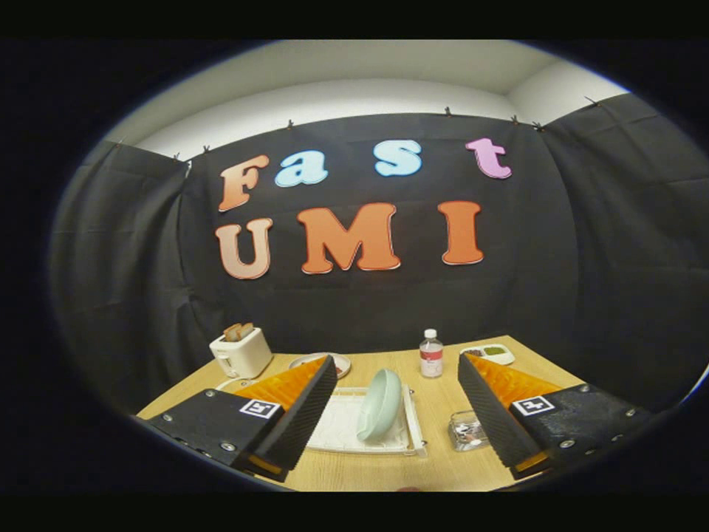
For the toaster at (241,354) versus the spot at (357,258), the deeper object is the spot at (357,258).
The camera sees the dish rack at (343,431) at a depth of 38.7 cm.
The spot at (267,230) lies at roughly 87.0 cm from the camera.
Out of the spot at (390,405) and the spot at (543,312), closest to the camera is the spot at (390,405).
